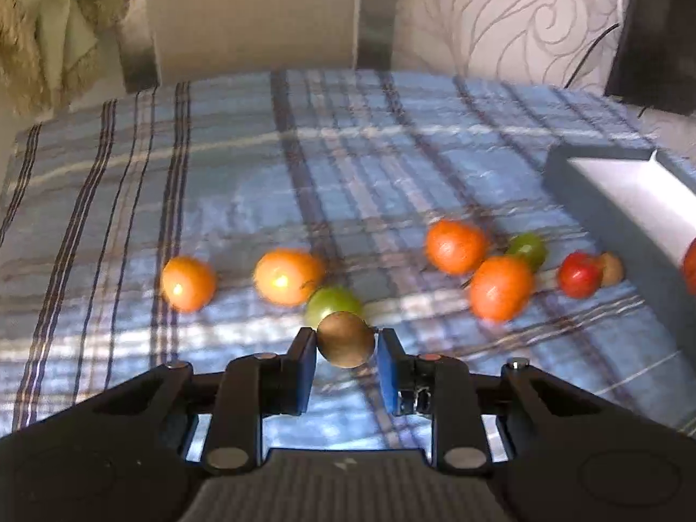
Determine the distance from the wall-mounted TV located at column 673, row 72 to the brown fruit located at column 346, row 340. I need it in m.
0.957 m
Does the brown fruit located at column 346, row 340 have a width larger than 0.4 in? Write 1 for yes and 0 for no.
1
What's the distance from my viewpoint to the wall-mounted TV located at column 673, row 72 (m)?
0.612 m
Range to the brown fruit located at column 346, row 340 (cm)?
14.2 cm
